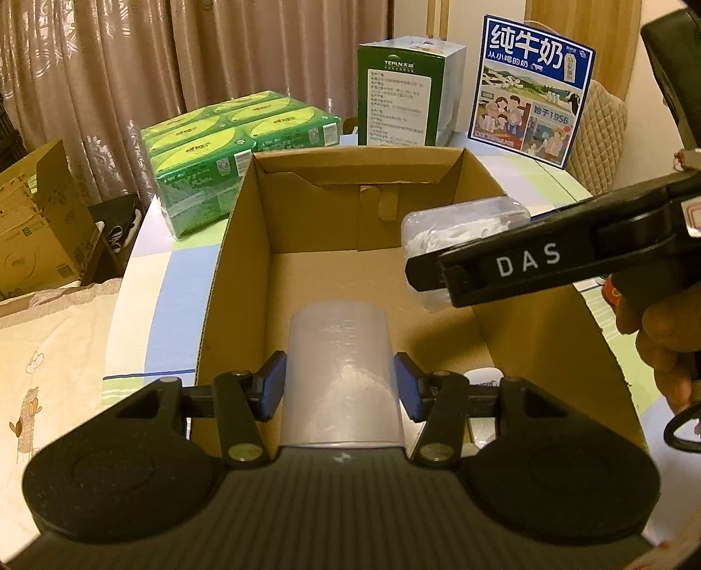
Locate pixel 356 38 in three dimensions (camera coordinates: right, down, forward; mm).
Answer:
(63, -1035, 1135)

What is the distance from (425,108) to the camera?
404 mm

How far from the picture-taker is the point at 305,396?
4.31 inches

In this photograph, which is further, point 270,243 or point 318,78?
point 318,78

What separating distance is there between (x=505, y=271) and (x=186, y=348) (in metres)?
0.290

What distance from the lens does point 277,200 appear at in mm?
318

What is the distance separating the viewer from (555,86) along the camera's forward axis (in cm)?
44.4

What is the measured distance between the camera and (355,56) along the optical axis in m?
1.172

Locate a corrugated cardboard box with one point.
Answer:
[246, 246]

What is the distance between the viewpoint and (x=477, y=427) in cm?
22.2

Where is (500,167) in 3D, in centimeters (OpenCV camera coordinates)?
(29.7, -20.9, 53.6)

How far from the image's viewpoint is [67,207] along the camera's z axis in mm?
734

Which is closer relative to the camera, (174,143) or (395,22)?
(174,143)

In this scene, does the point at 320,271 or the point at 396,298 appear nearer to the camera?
the point at 396,298

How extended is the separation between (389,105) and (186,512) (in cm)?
49.1

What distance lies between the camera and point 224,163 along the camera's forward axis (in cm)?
36.3

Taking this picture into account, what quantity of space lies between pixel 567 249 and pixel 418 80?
403mm

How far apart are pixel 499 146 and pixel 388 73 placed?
33.7cm
